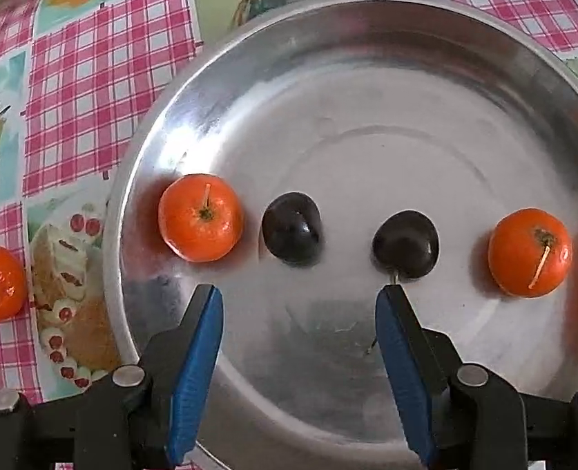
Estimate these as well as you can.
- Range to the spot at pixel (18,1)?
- The depth is 26.0 centimetres.
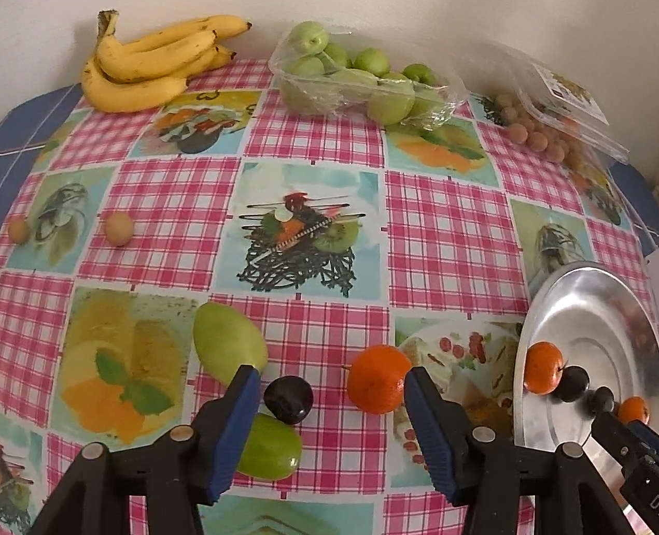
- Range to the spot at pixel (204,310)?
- The depth is 17.5 centimetres.
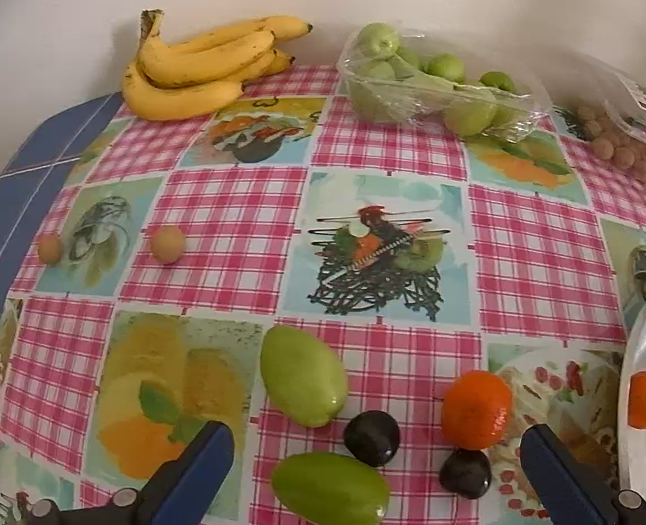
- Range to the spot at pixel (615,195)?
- The depth is 24.4 centimetres.
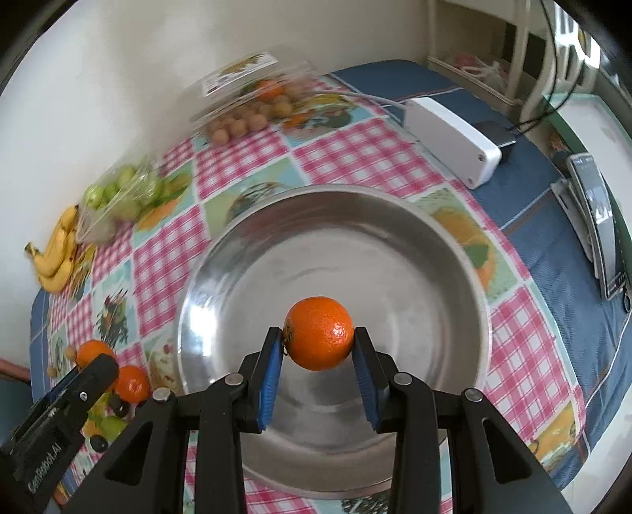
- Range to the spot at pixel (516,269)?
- The depth is 16.0 centimetres.
